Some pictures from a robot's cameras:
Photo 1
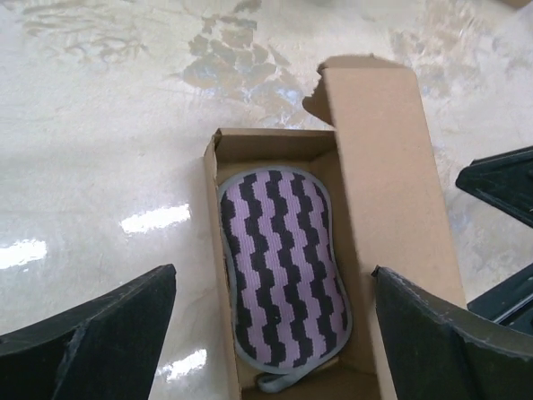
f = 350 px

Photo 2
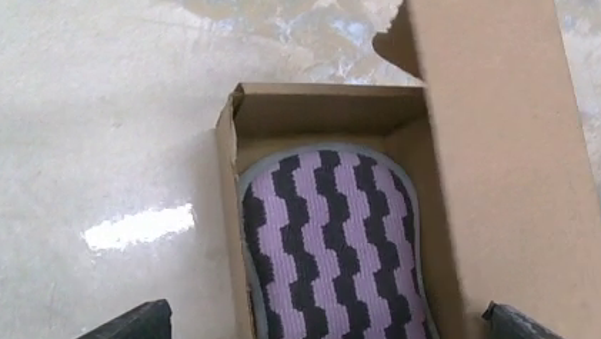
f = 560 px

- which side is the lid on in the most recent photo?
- Right.
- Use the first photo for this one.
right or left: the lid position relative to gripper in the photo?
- Right.
